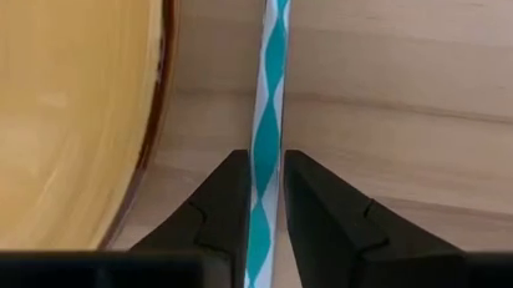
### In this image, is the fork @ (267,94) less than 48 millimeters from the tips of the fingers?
yes

